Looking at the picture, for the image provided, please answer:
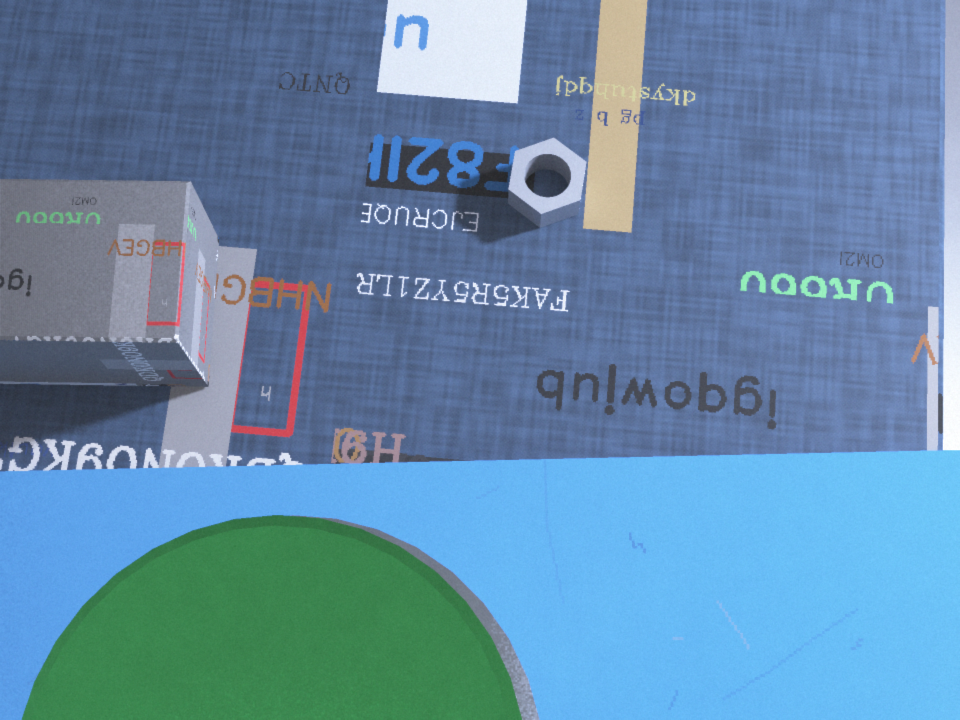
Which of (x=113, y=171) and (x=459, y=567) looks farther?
(x=113, y=171)

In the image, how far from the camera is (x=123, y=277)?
0.353 metres

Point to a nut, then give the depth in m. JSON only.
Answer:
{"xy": [550, 160], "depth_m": 0.399}

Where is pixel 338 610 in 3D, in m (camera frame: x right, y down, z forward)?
(-0.021, 0.037, 0.218)

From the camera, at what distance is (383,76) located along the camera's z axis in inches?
16.26

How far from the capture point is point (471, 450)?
0.383m

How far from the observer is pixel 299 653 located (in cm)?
21.6

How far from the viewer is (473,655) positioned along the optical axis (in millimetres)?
216

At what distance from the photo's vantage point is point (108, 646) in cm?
21.7

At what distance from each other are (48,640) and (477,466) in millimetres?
115

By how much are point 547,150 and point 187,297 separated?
0.104 meters

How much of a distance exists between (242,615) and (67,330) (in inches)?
6.00

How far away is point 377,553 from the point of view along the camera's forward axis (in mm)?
220

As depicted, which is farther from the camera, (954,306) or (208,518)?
(954,306)

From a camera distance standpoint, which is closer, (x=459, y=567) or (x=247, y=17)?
(x=459, y=567)

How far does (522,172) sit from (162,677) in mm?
210

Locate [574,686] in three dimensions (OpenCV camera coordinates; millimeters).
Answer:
(23, 80, 363)

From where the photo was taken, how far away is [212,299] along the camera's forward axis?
1.281ft
